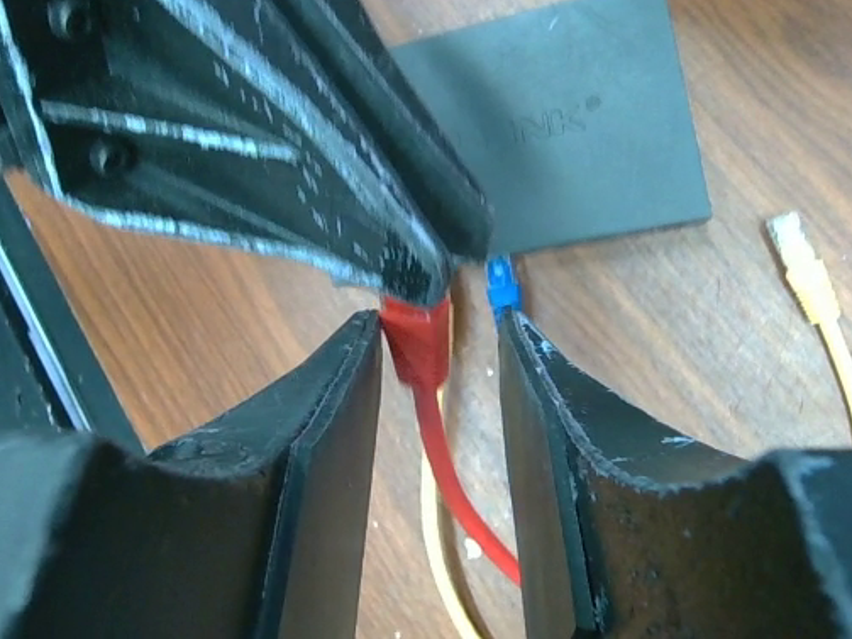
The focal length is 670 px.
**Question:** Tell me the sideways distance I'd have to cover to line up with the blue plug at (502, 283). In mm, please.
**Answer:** In the left-right direction, the blue plug at (502, 283) is displaced from the claw by 26 mm to the right.

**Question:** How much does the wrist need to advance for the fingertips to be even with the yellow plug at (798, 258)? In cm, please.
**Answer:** Moving straight along its axis, the tool tip reaches the level of the yellow plug at (798, 258) after 8 cm.

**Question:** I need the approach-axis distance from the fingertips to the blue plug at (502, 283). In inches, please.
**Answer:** Moving straight along its axis, the tool tip reaches the level of the blue plug at (502, 283) after 3 in.

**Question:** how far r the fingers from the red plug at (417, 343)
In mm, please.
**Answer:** Distance from the claw tips to the red plug at (417, 343) is estimated at 12 mm.

